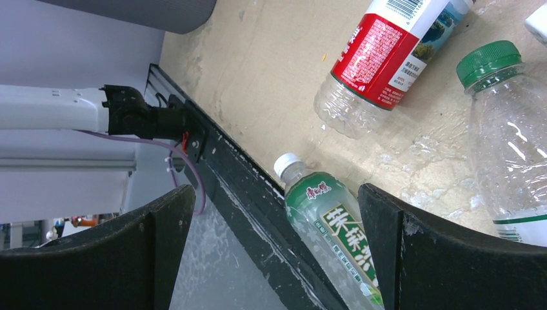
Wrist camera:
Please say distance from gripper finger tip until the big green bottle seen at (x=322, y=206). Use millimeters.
It measures 102 mm.

